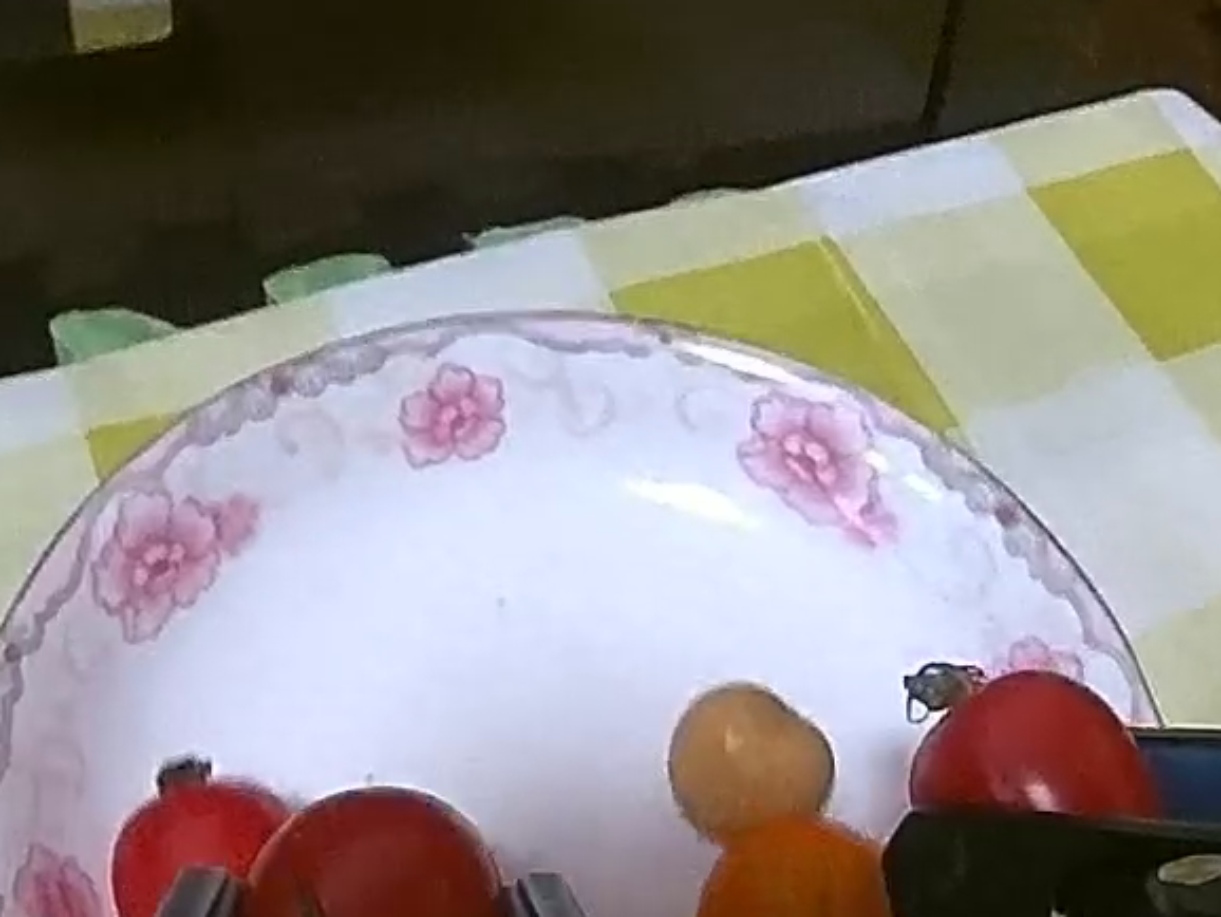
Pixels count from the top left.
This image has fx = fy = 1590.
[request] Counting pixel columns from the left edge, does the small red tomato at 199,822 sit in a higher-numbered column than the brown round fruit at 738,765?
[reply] no
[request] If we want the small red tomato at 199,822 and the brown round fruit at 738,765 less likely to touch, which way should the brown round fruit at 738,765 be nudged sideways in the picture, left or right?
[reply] right
